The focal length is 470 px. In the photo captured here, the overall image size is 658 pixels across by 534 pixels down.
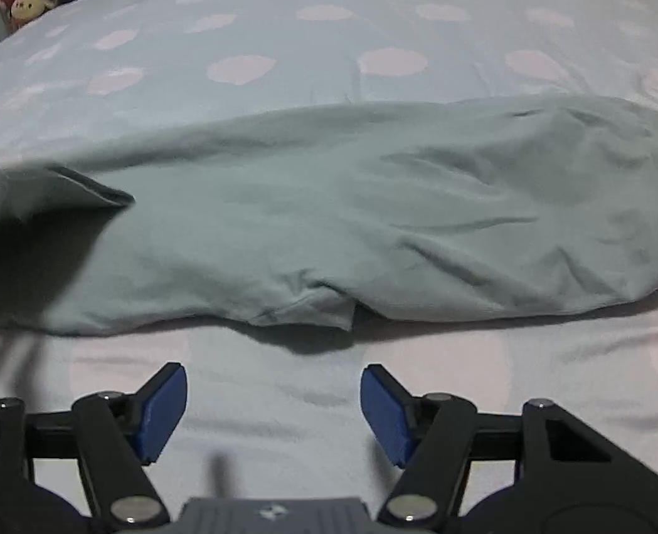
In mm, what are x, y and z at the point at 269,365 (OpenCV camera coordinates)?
(-27, 45, 209)

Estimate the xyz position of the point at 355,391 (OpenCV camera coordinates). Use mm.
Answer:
(12, 53, 198)

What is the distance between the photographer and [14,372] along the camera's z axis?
0.209 m

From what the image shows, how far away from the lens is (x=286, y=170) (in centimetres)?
27.6

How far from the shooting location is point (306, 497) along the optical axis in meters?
0.167

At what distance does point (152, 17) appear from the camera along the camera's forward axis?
0.615 m

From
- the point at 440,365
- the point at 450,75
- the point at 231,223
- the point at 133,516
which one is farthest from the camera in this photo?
the point at 450,75

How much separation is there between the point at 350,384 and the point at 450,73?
313 mm

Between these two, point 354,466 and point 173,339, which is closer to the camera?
point 354,466

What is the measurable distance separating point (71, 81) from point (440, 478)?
1.912 ft

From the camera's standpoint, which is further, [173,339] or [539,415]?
[173,339]

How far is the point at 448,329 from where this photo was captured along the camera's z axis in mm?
215

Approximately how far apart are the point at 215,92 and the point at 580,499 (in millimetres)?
415

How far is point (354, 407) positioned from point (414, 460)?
124 millimetres

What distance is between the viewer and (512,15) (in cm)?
50.5

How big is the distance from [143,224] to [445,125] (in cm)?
19.1

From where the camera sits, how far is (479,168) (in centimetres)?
25.3

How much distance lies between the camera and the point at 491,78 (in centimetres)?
38.3

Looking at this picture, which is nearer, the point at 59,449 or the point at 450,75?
the point at 59,449

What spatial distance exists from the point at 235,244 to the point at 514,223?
14.2cm

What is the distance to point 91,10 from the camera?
750 mm

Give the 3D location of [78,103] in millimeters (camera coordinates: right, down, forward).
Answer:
(-262, -174, 425)

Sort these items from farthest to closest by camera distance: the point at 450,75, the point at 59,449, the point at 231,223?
the point at 450,75, the point at 231,223, the point at 59,449
